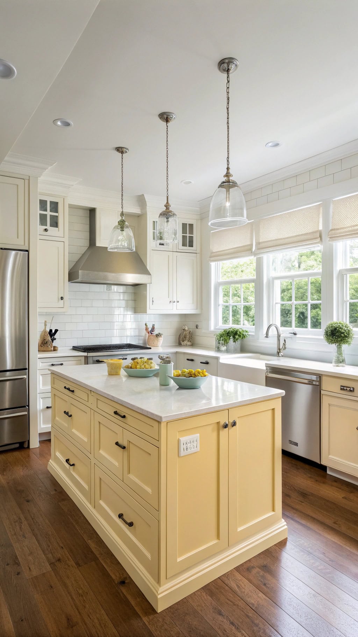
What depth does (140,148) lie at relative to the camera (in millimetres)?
3490

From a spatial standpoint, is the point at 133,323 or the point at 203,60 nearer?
the point at 203,60

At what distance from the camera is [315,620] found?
1.67 meters

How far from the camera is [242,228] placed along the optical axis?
4.72 m

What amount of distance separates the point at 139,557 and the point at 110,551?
357mm

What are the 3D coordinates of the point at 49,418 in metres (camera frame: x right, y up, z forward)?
(-1.41, -1.08, 4.07)

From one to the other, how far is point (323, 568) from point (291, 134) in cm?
318

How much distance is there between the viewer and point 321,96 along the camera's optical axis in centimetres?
266

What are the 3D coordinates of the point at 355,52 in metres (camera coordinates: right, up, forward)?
(1.04, 1.57, 2.21)

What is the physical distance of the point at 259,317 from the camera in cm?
453

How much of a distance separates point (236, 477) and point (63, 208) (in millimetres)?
3585

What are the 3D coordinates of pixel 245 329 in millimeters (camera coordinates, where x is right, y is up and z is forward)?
(857, -141, 4789)

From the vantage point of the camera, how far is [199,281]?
5477mm

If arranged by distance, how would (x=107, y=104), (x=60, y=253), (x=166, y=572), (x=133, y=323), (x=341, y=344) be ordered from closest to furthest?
(x=166, y=572), (x=107, y=104), (x=341, y=344), (x=60, y=253), (x=133, y=323)

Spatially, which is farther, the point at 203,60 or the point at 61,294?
the point at 61,294

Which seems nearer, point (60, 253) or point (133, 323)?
point (60, 253)

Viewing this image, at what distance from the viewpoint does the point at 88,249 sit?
474cm

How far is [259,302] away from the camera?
179 inches

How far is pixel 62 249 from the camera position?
4.37 m

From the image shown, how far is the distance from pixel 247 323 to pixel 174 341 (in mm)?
1312

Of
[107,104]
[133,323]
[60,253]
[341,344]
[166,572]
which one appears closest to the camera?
[166,572]

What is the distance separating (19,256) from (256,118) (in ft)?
8.37

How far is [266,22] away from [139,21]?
2.21 ft
